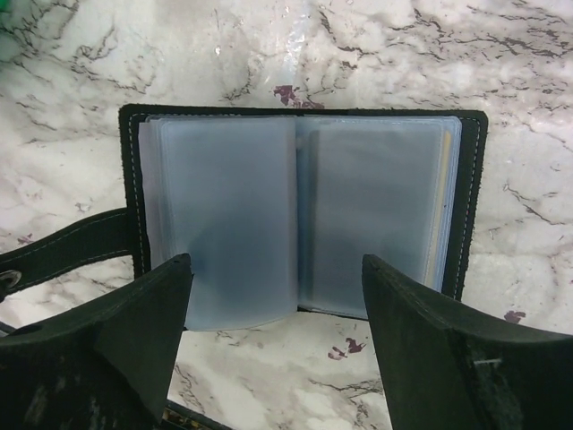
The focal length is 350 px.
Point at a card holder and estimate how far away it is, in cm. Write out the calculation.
Pixel: (273, 196)
Endpoints: (132, 216), (472, 223)
Span in pixels = √((472 - 132)² + (223 - 216)²) = 340 px
Physical span ≈ 14.7 cm
Depth = focal length · physical span / span in pixels = 350 · 14.7 / 340 = 15.1 cm
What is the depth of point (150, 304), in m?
0.106
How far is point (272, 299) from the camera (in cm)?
16.6
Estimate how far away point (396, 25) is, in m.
0.147
